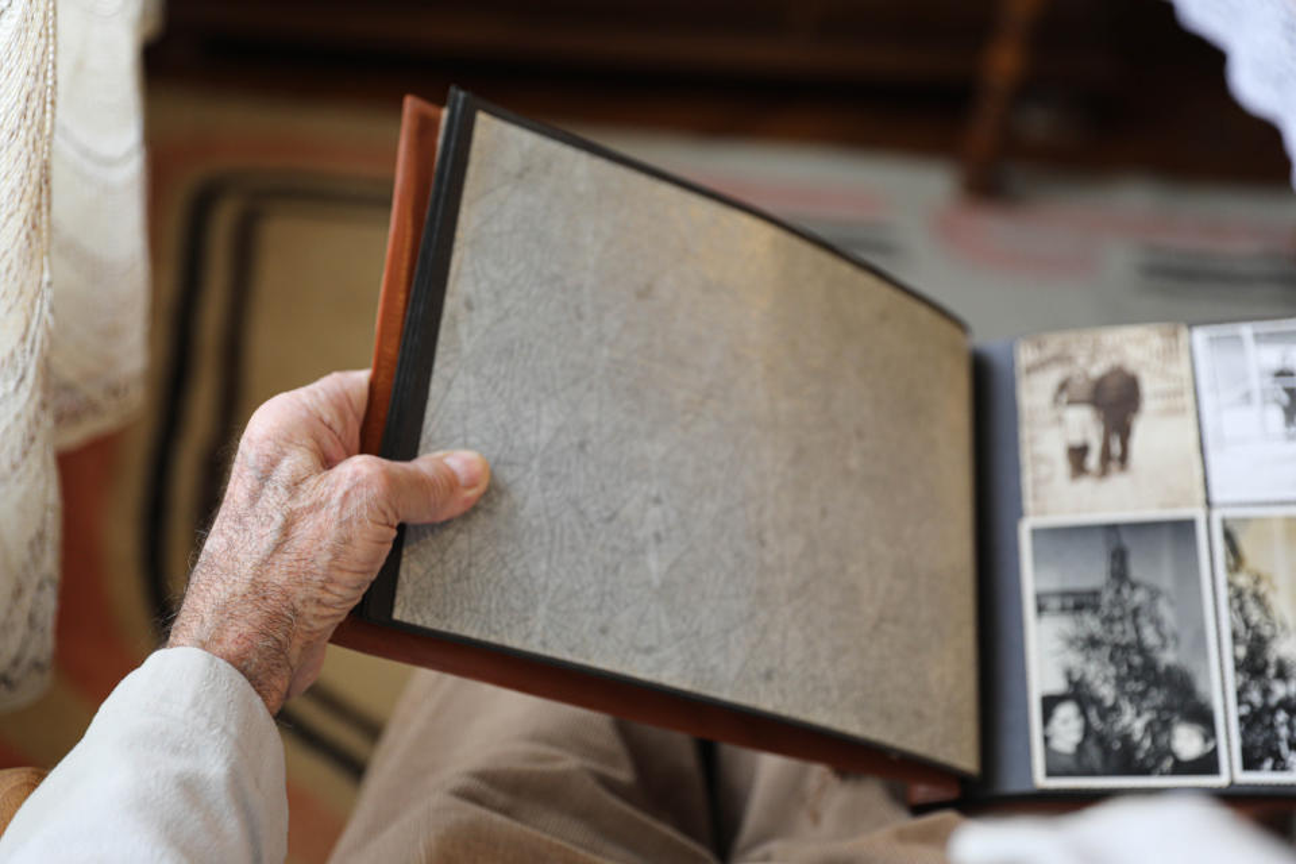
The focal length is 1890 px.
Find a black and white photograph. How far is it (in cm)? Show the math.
Position in the image: (1122, 651)
Opposite edges: (1109, 516), (1138, 786)
Apparent span = sqrt((1138 - 1109)**2 + (786 - 516)**2) = 272 px
Real span ~ 12.6 cm
Distance from the camera = focal length * real span / apparent span = 1890 * 12.6 / 272 = 87.6 cm
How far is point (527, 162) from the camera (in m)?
0.807
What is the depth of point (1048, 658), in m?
0.895
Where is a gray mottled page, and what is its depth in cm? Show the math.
Position in the image: (701, 452)
Opposite edges: (458, 226), (976, 717)
Apparent span = sqrt((976 - 458)**2 + (717 - 226)**2) = 714 px
Real span ~ 31.5 cm
Distance from the camera = focal length * real span / apparent span = 1890 * 31.5 / 714 = 83.4 cm
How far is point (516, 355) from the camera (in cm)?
79.2
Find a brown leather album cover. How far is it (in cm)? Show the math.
Position in the image: (543, 668)
Opposite edges: (397, 155), (915, 798)
Apparent span = sqrt((915 - 397)**2 + (798 - 155)**2) = 826 px
Real span ~ 34.7 cm
Distance from the camera = focal length * real span / apparent span = 1890 * 34.7 / 826 = 79.4 cm
